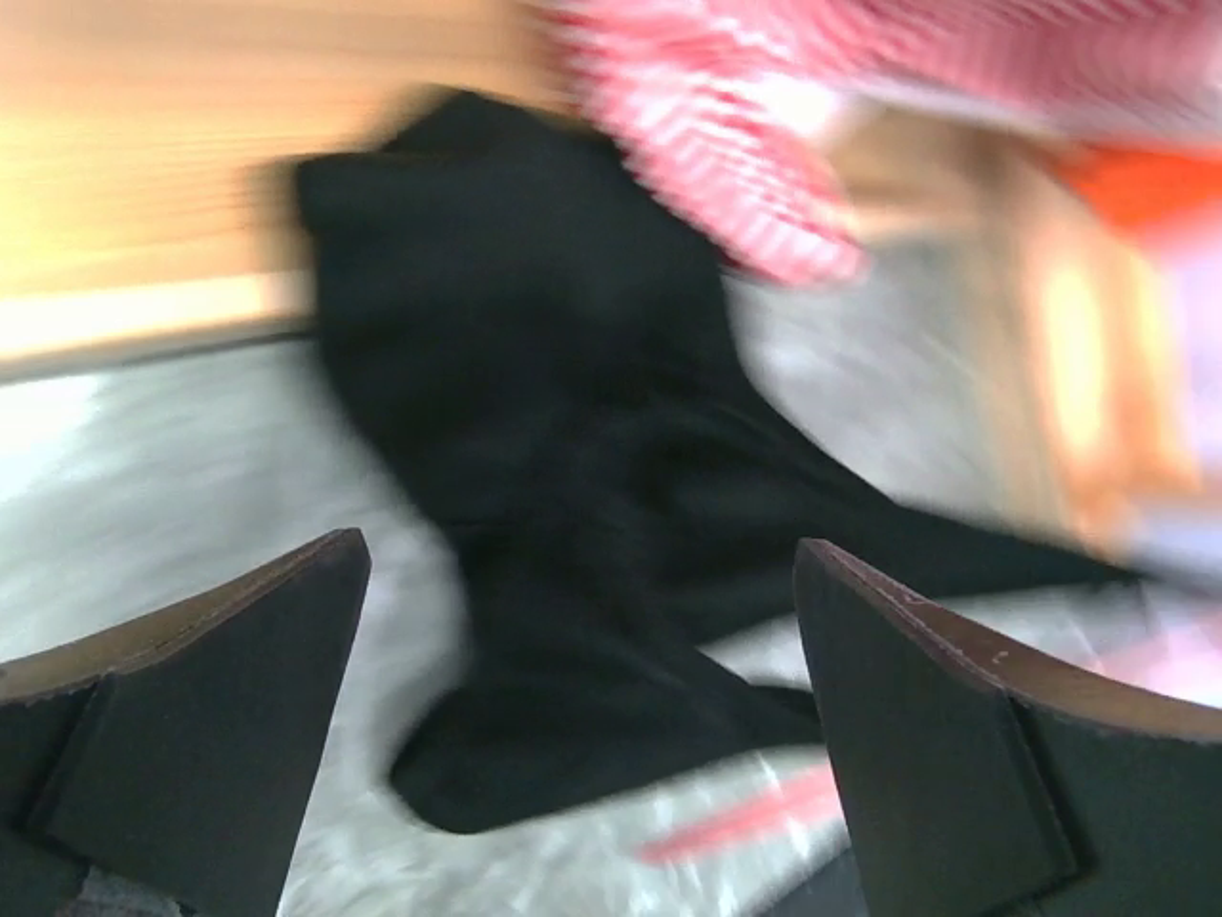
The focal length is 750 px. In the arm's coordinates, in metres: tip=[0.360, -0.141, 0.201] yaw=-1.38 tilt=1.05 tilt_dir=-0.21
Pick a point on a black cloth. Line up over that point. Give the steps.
Black cloth: pixel (527, 352)
Spot straight below the gripper: (339, 521)
Offset right in the image ≈ 0.058 m
Offset up in the image ≈ 0.068 m
Image right, in the arm's axes = (cos(yaw), sin(yaw)) = (cos(-1.38), sin(-1.38)) = (0.190, -0.982)
Image up, in the arm's axes = (-sin(yaw), cos(yaw)) = (0.982, 0.190)
Move = offset right × image right + offset up × image up = 0.058 × (0.190, -0.982) + 0.068 × (0.982, 0.190) = (0.078, -0.044) m
Goal = tip + move = (0.360, -0.141) + (0.078, -0.044) = (0.438, -0.185) m
Distance to move = √(0.078² + (-0.044)²) = 0.090 m
Lined up to begin with (within 0.02 m)? 0.090 ≥ 0.02, so no
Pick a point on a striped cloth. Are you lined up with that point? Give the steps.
Striped cloth: pixel (673, 75)
Spot straight below the gripper: (339, 521)
Offset right in the image ≈ 0.091 m
Offset up in the image ≈ 0.170 m
Image right, in the arm's axes = (cos(yaw), sin(yaw)) = (cos(-1.38), sin(-1.38)) = (0.190, -0.982)
Image up, in the arm's axes = (-sin(yaw), cos(yaw)) = (0.982, 0.190)
Move = offset right × image right + offset up × image up = 0.091 × (0.190, -0.982) + 0.170 × (0.982, 0.190) = (0.184, -0.057) m
Goal = tip + move = (0.360, -0.141) + (0.184, -0.057) = (0.544, -0.198) m
Distance to move = √(0.184² + (-0.057)²) = 0.193 m
Lined up (within 0.02 m)? 0.193 ≥ 0.02, so no
